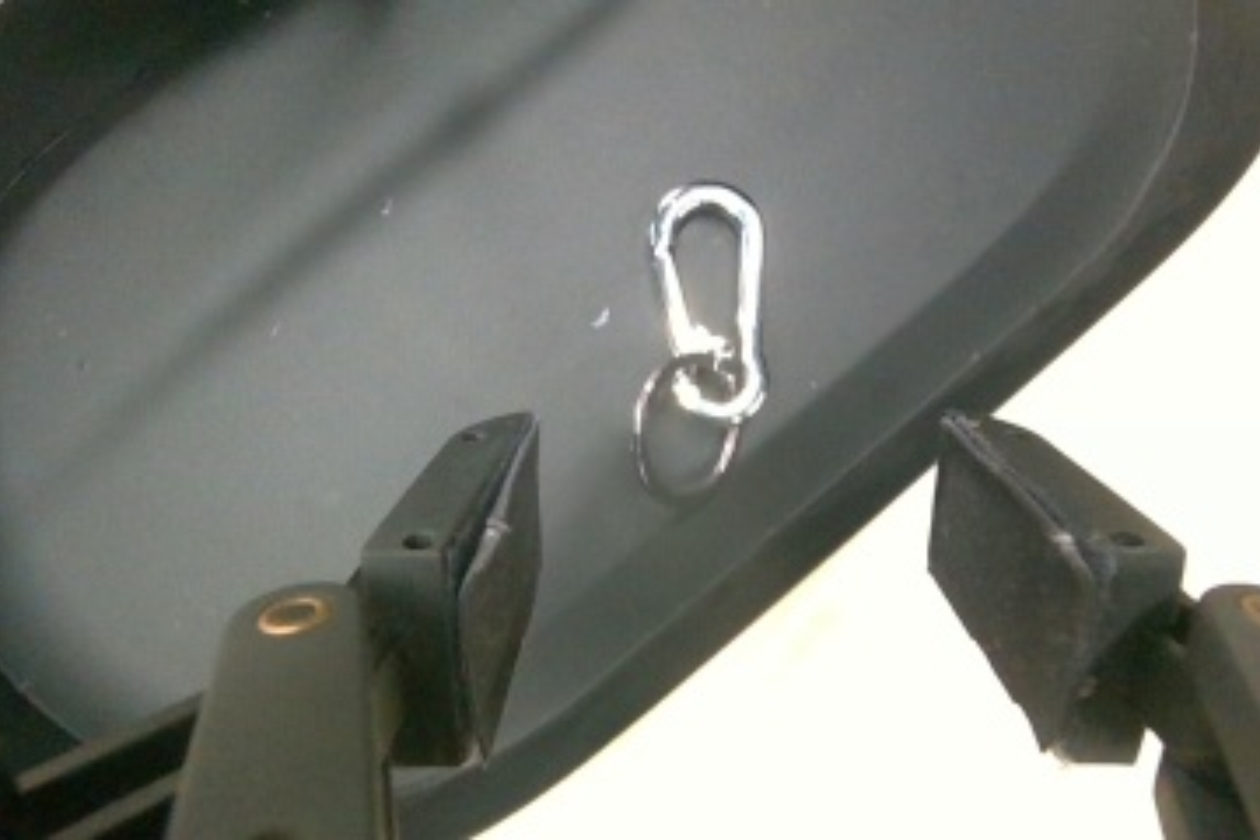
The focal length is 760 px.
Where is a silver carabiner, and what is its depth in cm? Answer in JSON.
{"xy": [694, 201], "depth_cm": 15.7}
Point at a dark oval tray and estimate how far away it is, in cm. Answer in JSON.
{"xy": [285, 208], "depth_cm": 15.0}
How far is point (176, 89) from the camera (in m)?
0.148
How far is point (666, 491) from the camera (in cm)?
15.6
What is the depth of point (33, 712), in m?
0.145
